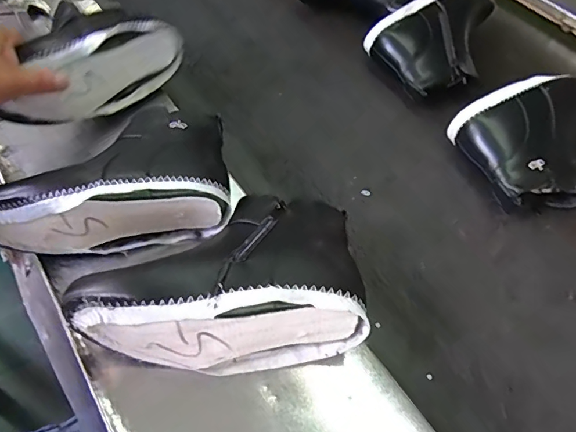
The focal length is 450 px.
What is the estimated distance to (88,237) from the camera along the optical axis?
0.43 meters

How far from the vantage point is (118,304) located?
0.34 metres

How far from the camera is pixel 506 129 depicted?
57.1 centimetres

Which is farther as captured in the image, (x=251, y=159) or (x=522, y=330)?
(x=251, y=159)

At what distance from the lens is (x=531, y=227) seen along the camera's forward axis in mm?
568

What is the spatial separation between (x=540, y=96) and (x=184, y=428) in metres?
0.56

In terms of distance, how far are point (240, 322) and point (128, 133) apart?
0.809ft

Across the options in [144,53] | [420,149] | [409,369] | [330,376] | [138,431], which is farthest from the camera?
[420,149]

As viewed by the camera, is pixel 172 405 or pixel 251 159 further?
pixel 251 159

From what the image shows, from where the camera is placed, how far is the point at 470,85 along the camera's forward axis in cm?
67.6

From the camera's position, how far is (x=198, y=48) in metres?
0.68

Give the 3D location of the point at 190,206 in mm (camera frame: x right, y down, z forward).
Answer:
(-94, -9, 432)

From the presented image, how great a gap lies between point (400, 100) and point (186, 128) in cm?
33.2

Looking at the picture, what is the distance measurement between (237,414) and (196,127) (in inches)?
11.33

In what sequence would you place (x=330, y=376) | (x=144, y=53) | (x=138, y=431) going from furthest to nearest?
(x=144, y=53), (x=330, y=376), (x=138, y=431)

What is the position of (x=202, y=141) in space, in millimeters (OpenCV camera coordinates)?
(-93, -81, 486)

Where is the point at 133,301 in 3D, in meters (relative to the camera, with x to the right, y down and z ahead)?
(-0.117, 0.065, 0.338)

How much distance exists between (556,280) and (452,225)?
125 mm

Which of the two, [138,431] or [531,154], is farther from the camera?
[531,154]

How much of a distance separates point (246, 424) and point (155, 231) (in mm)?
200

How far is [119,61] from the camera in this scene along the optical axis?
20.84 inches

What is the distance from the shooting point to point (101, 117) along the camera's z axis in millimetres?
549

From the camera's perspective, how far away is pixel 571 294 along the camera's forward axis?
0.52 metres
